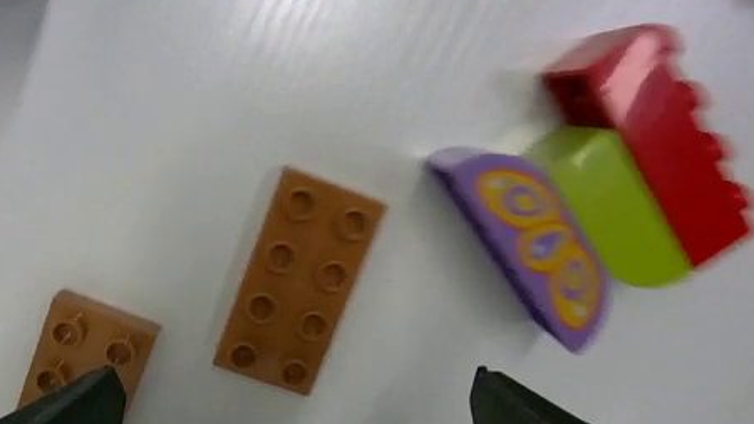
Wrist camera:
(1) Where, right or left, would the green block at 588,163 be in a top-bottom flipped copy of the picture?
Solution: right
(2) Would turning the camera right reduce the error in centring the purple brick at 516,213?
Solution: yes
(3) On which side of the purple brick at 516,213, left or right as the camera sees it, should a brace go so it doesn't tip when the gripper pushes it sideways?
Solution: right
